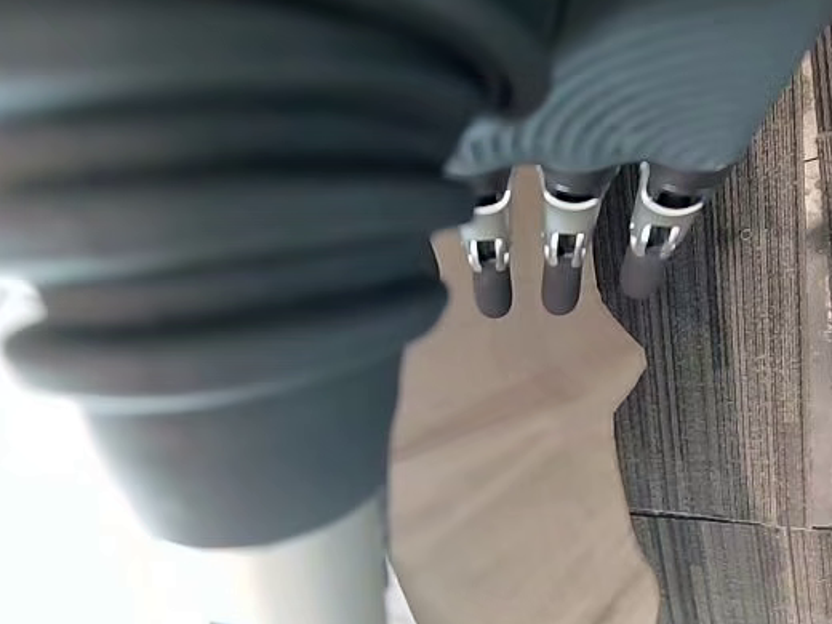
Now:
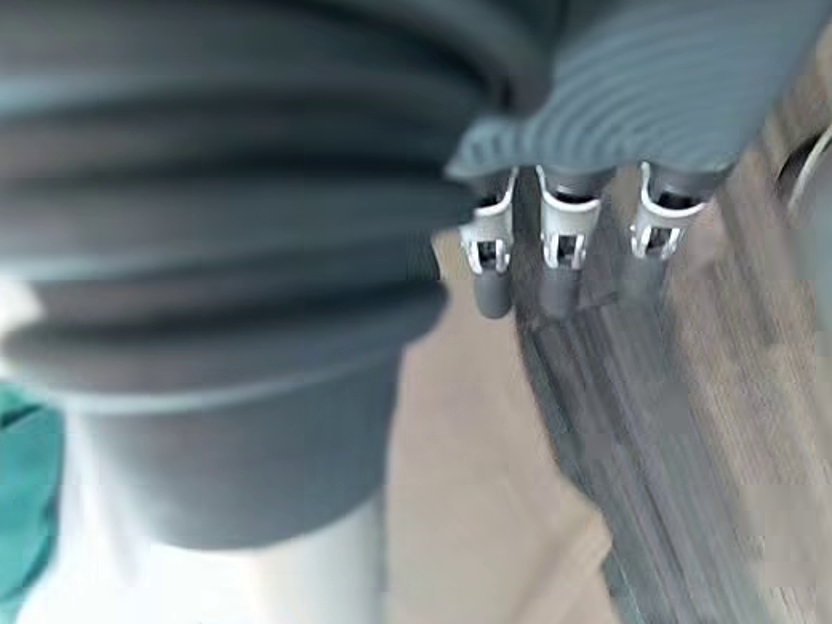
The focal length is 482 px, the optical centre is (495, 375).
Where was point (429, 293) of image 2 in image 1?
on the gripper
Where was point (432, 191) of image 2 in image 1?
on the gripper
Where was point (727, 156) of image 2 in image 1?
on the gripper
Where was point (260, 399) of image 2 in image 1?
on the gripper
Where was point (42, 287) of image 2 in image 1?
on the gripper
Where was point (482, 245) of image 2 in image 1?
on the gripper
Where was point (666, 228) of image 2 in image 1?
on the gripper
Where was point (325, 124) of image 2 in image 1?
on the gripper
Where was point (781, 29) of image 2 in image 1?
on the gripper
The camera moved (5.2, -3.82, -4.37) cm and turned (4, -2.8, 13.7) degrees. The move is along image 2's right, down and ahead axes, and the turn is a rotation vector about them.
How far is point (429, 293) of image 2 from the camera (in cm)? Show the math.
Match in image 1: it moves with the camera, so can't triangulate
Depth by eye: about 6.8 cm
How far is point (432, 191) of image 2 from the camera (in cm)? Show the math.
Match in image 1: it moves with the camera, so can't triangulate
Depth by eye: about 6.2 cm
